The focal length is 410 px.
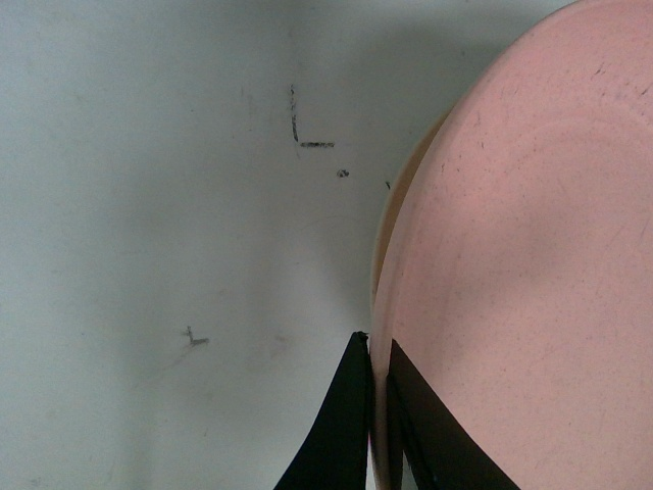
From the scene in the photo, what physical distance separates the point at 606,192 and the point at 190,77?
18.1 cm

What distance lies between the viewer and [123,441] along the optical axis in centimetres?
17.6

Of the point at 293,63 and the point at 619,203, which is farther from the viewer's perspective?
the point at 293,63

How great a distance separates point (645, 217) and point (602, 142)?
0.120 ft

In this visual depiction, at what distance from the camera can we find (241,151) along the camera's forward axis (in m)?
0.188

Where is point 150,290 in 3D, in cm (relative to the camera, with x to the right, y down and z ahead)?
(-7.8, 1.7, 17.9)

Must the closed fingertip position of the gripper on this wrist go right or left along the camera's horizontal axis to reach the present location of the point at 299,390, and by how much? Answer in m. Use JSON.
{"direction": "left", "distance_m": 0.021}

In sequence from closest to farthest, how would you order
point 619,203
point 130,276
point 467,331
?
point 467,331
point 619,203
point 130,276

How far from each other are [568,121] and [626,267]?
6.1cm

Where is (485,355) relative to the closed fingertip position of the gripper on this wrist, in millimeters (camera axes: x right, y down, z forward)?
(43, 13, 31)

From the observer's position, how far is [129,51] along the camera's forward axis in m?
0.181

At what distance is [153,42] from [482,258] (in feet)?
0.556

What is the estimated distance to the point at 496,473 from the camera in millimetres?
61

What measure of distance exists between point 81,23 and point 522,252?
206mm

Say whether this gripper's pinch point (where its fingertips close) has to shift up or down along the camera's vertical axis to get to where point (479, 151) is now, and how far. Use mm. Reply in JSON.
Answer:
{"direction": "up", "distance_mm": 52}

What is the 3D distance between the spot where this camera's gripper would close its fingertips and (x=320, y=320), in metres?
0.091

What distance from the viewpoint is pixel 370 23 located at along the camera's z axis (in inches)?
7.90

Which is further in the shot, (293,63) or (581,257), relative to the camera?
(293,63)

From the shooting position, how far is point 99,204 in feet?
0.581

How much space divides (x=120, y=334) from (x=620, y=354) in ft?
0.670

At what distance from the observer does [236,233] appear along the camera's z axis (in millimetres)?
186

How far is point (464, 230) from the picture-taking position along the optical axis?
0.127 m

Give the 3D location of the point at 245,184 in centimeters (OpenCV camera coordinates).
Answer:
(-3.7, -3.1, 18.8)

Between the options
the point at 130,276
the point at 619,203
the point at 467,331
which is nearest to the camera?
the point at 467,331

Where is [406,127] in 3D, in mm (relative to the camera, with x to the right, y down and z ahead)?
(40, -61, 201)

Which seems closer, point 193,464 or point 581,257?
point 581,257

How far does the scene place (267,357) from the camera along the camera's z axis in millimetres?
187
